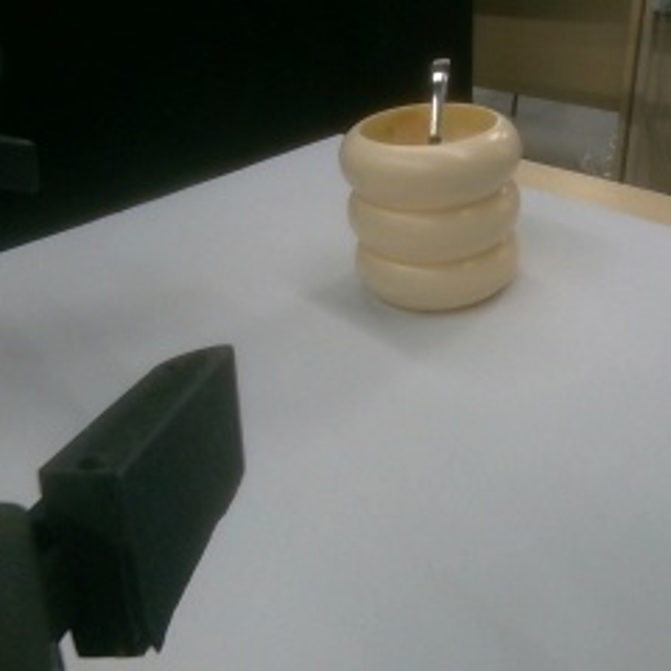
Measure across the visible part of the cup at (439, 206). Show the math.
True span: about 9.8 cm
Edge pixels: (348, 206), (518, 206)
Span in pixels = 518 - 348 = 170 px
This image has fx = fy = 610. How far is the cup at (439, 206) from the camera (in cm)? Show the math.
Depth = focal length * true span / span in pixels = 610 * 9.8 / 170 = 35.2 cm
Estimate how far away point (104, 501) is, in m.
0.06
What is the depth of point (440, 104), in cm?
36.5
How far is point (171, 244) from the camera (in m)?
0.47
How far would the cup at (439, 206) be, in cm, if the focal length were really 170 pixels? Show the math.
Depth = focal length * true span / span in pixels = 170 * 9.8 / 170 = 9.8 cm
